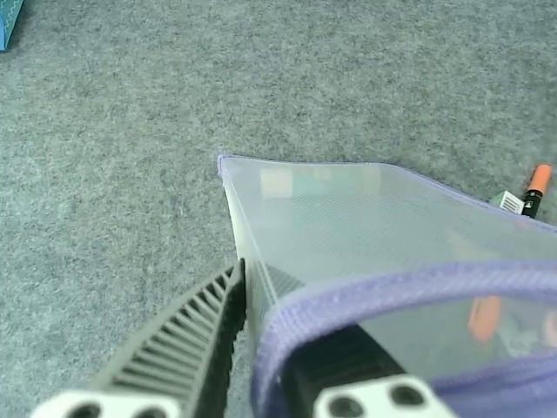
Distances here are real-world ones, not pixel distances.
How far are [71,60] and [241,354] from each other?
282 millimetres

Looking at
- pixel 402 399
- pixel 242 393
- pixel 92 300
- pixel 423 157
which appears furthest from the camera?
pixel 423 157

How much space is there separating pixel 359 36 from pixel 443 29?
0.072 m

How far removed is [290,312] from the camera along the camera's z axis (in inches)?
3.78

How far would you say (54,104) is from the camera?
0.325 metres

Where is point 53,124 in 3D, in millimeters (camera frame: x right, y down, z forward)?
(-180, -69, 318)

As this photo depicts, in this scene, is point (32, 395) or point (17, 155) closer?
point (32, 395)

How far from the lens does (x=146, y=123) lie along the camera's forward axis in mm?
316

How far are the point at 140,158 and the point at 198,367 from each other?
0.248 metres

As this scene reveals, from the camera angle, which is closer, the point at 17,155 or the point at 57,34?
the point at 17,155

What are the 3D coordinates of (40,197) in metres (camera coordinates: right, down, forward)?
(-0.178, -0.009, 0.298)

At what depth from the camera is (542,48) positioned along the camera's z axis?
0.327 m

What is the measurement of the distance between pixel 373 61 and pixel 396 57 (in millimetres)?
19

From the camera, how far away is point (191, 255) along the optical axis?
280mm

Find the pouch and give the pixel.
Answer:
(365, 230)

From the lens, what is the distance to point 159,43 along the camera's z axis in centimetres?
34.1

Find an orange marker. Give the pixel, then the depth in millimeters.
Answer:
(533, 186), 279 millimeters

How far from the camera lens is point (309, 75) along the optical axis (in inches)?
12.84

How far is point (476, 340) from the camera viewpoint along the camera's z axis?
0.229 m
